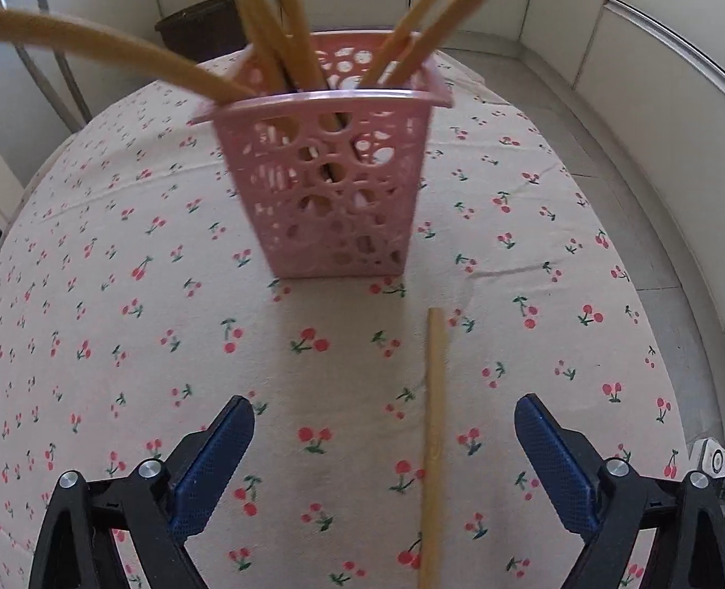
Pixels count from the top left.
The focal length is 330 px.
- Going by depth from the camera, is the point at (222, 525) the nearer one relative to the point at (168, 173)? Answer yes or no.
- Yes
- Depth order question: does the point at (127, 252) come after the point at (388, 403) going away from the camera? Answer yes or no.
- Yes
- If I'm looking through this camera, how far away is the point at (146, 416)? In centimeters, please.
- 13.8 centimeters
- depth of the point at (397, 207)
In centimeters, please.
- 12.6 centimeters
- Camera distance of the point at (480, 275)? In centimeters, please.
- 17.0 centimeters
